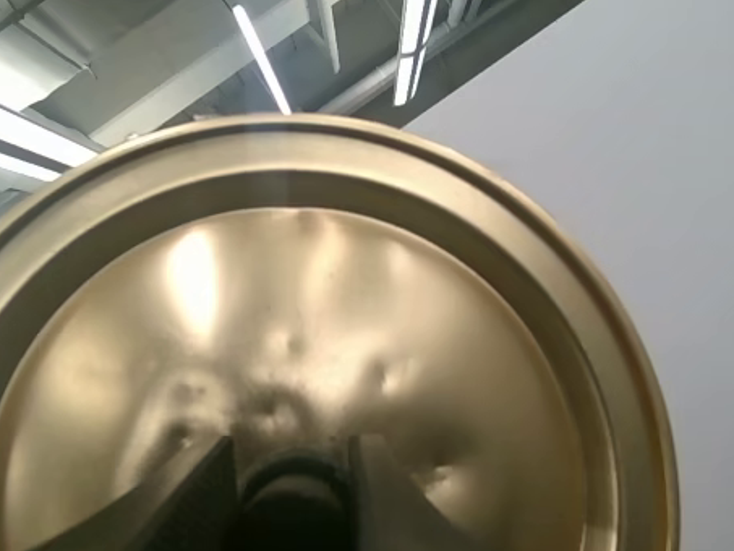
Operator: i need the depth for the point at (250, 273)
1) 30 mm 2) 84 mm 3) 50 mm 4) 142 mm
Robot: 4
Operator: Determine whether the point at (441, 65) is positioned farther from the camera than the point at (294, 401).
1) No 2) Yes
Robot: 2
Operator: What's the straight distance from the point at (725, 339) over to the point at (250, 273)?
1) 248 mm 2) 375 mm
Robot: 2
